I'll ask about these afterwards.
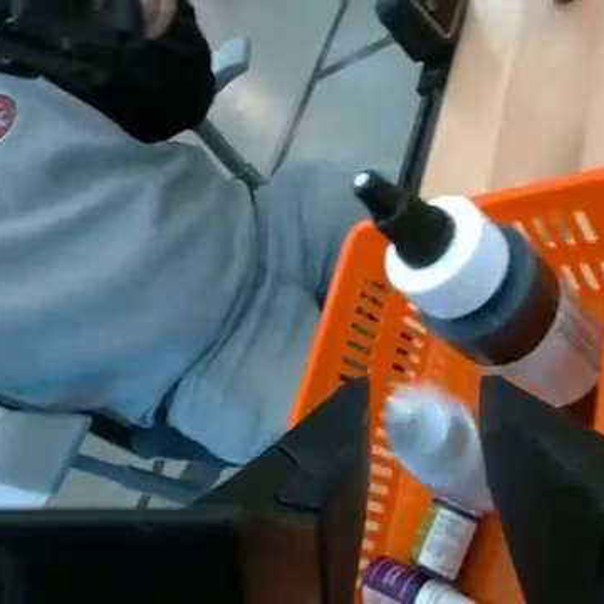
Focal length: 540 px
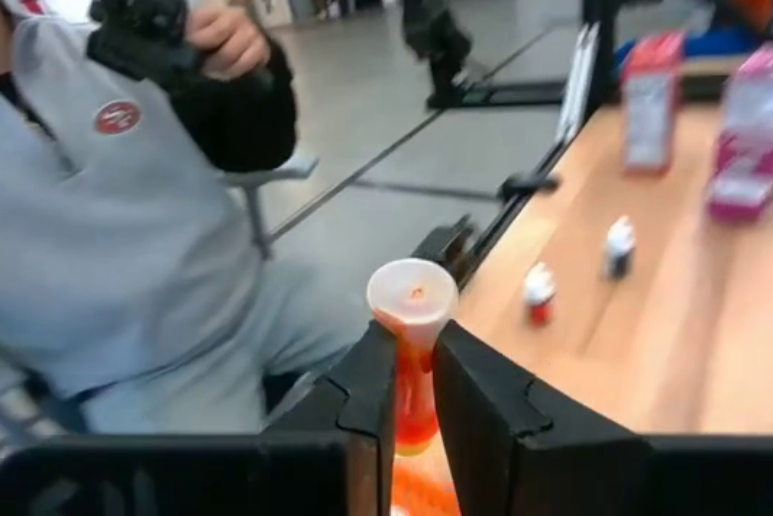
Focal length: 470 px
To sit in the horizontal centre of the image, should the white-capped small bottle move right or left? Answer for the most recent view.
left
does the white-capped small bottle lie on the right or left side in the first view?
right
